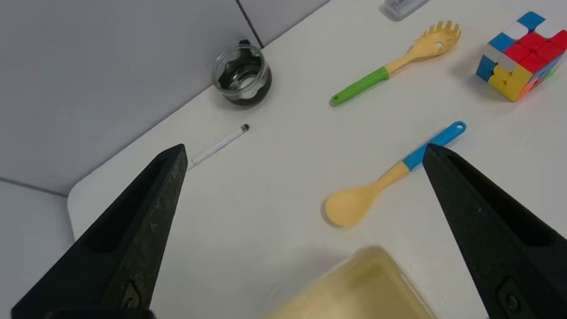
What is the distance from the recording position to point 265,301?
0.375 metres

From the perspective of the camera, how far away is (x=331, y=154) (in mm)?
413

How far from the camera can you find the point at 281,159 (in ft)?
1.419

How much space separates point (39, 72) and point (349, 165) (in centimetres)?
37.5

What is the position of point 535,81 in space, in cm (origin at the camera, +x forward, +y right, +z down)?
(34.2, 26.7, -8.3)

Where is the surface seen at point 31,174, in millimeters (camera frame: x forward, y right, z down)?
(466, -368, 22)

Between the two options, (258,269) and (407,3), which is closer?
(258,269)

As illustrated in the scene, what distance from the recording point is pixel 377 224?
0.367m

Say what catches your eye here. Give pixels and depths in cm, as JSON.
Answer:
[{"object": "blurred white box", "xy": [356, 301], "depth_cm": 34.6}]

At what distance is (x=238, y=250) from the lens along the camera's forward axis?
407mm

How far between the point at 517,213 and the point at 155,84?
1.525 feet

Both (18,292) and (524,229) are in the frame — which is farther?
(18,292)

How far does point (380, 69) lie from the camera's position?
41.6cm

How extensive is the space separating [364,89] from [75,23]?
0.341 metres

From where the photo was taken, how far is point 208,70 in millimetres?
492

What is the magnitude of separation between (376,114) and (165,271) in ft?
1.131

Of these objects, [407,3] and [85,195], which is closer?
[407,3]

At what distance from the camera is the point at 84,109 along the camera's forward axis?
43.2 cm
